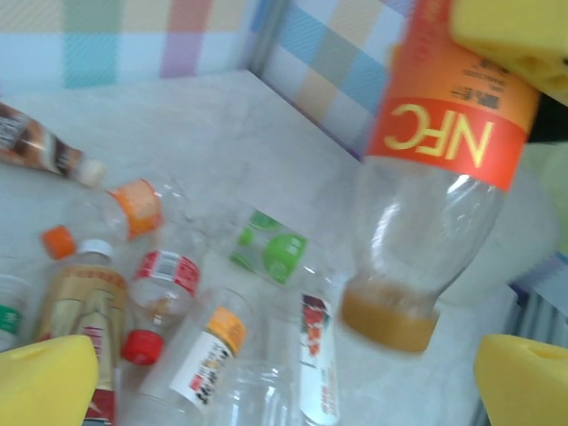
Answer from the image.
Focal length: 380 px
- Pulled directly away from the camera, would the loose bottles at (x=172, y=279) lead the way ahead of the orange-labelled bottle at (x=432, y=163)?
- Yes.
- If the orange-labelled bottle at (x=432, y=163) were moved to exactly where the loose bottles at (x=172, y=279) is, would it look smaller in the photo?
- Yes.
- Relative to the loose bottles at (x=172, y=279), is a rightward gripper move in the camera view a move away from or toward it?
- Away from.
